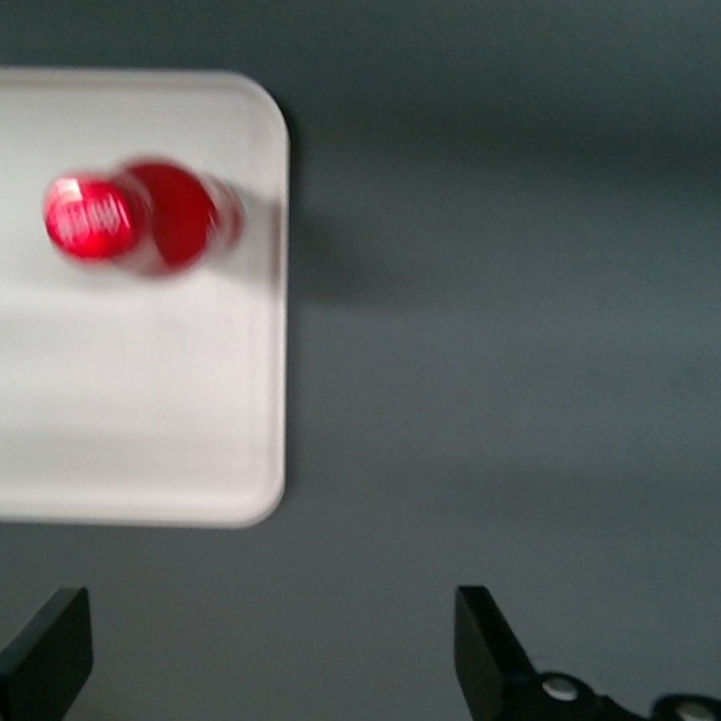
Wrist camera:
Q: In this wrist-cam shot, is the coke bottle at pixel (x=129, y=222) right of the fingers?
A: no
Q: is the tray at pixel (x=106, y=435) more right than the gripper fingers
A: no
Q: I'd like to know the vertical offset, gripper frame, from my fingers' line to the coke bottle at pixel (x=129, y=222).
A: Roughly 10.0 centimetres up.
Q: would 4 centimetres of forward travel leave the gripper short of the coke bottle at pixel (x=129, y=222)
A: yes
